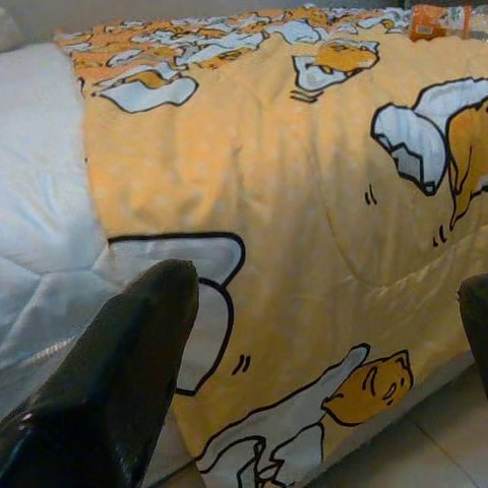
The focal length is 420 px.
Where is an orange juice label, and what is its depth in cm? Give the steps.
Pixel: (432, 20)
Edge pixels: (412, 22), (469, 22)
Apparent size = 469 - 412 = 57 px
Actual size: about 9.1 cm
Depth = focal length * actual size / apparent size = 420 * 9.1 / 57 = 67.1 cm
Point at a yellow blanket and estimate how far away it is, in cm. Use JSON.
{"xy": [340, 168], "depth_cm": 43.4}
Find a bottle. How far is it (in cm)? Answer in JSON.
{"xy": [484, 22], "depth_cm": 68.1}
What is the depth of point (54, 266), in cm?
32.8
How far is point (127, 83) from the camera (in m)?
0.545
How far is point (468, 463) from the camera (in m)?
0.718
